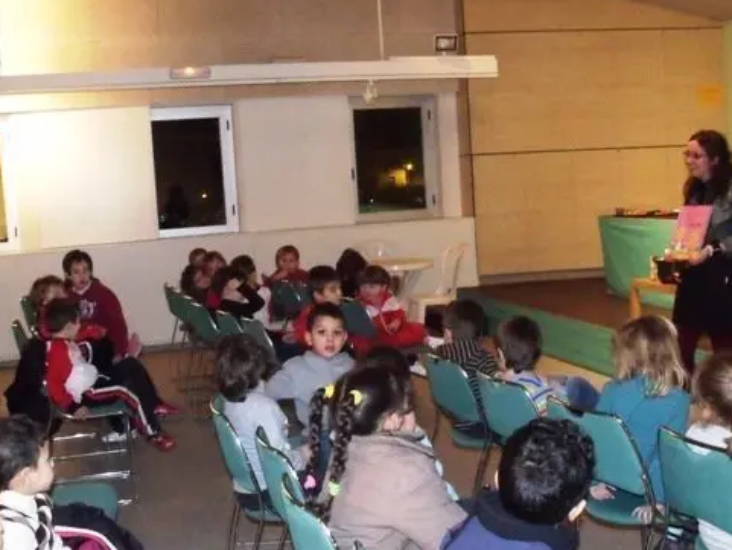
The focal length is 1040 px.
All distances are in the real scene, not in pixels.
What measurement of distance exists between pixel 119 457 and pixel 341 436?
11.1ft

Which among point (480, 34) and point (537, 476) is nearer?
point (537, 476)

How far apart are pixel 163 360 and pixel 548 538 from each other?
7291 millimetres

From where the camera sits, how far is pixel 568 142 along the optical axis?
1063 cm

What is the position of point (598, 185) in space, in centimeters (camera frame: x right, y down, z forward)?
(239, -92, 1070)

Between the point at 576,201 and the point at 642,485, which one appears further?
the point at 576,201

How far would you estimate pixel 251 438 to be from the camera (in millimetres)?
3647

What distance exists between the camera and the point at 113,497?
10.8 feet

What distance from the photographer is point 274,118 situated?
9.74 m

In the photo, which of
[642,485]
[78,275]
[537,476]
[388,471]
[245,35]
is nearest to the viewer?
[537,476]

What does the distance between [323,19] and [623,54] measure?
3169 millimetres

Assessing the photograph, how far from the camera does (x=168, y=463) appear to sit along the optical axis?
5554mm

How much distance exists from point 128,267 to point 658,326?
669 cm

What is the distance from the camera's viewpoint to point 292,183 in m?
9.81

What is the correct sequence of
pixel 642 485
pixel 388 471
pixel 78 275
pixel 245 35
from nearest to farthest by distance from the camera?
pixel 388 471, pixel 642 485, pixel 78 275, pixel 245 35

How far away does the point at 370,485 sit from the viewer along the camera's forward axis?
245 centimetres

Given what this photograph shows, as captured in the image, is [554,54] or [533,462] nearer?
[533,462]

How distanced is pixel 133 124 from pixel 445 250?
10.3ft

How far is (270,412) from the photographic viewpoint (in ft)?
12.0

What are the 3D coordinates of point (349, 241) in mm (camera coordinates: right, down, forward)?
(-158, -315, 9788)

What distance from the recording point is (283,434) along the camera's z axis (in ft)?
11.9

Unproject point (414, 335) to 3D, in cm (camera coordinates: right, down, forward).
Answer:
(27, 34, 587)

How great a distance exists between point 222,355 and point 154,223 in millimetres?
6023
